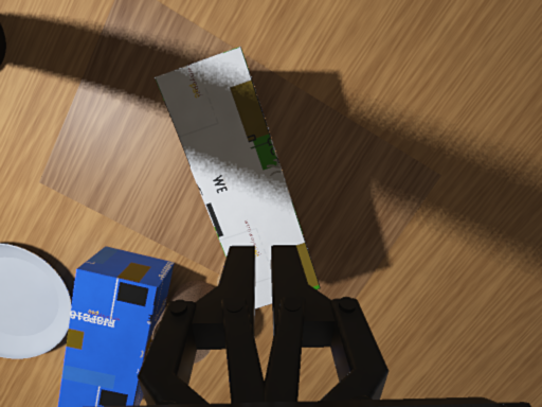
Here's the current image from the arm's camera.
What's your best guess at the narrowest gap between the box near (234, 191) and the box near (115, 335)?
10.4 centimetres

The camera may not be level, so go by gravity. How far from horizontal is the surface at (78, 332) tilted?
0°

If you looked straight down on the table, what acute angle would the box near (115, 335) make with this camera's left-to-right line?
75°

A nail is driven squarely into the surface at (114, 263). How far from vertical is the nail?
90°

